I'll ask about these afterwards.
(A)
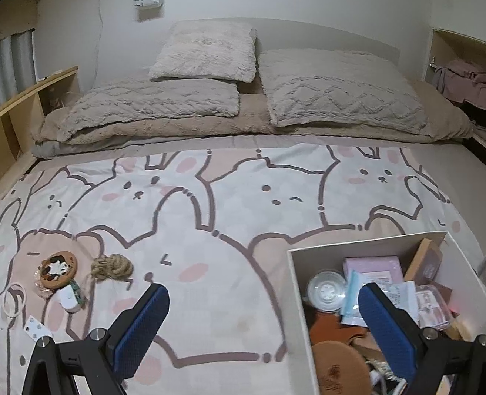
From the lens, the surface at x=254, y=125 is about 0.697 m away.
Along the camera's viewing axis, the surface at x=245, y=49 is 0.731 m out.
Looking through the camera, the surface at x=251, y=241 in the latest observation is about 0.378 m away.
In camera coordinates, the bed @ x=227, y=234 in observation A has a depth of 0.392 m.
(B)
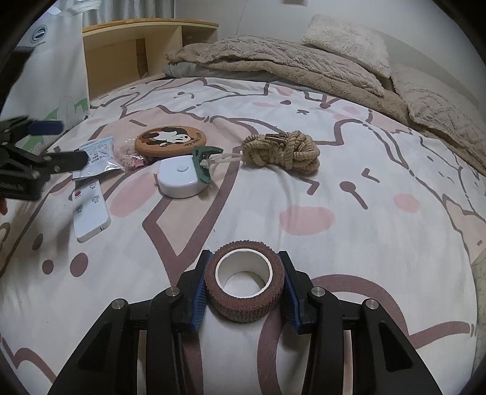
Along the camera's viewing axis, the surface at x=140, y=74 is 0.685 m out.
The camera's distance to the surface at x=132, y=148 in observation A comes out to 0.654 m.
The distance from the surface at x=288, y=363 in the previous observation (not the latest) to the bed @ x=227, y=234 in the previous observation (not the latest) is 0.235 m.
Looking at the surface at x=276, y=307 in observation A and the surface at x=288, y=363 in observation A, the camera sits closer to the surface at x=288, y=363 in observation A.
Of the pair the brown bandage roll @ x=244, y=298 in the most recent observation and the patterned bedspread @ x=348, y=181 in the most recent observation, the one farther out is the patterned bedspread.
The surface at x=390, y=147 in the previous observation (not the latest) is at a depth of 0.623 m.
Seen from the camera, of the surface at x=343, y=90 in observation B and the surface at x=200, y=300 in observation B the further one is the surface at x=343, y=90 in observation B.
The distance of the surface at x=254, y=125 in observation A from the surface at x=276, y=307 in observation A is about 0.560 m.
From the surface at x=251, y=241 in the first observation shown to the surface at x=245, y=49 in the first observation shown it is 0.728 m.
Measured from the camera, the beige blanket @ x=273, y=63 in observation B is 0.469 m away.
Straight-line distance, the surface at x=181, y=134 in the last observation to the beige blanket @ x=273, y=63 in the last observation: 0.477 m.
